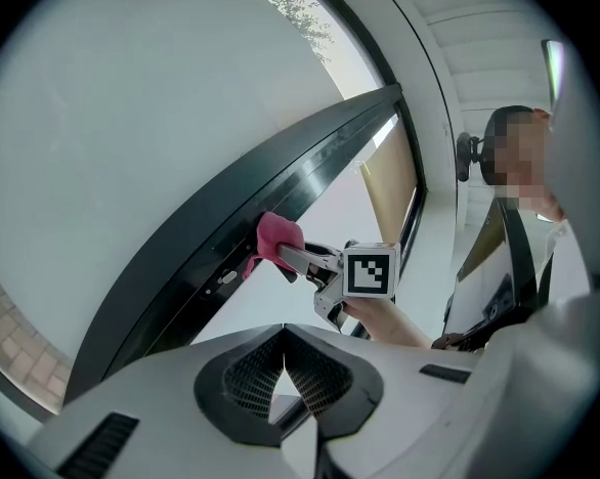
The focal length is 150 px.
Depth comparison between the surface at x=330, y=164 and the surface at x=224, y=321: which is farther?
(a) the surface at x=330, y=164
(b) the surface at x=224, y=321
a
Length of the straight line joining the surface at x=385, y=273 and the surface at x=266, y=264?
(a) 0.416 m
(b) 0.251 m
b
Judging by depth only, is the surface at x=183, y=274 nearer to the viewer than the surface at x=385, y=273?
(a) No
(b) Yes
a
Which one is closer to the lens, the surface at x=266, y=264 or the surface at x=251, y=248, in this image?
(a) the surface at x=251, y=248
(b) the surface at x=266, y=264
a
At what distance from the camera does the surface at x=173, y=248 appear?
(a) 0.364 m
(b) 0.091 m
(c) 0.182 m
(d) 0.046 m
c
Estimate the true distance between the surface at x=251, y=248 and the surface at x=330, y=164.
(a) 0.275 m
(b) 0.655 m
(c) 0.424 m
(d) 0.178 m
a
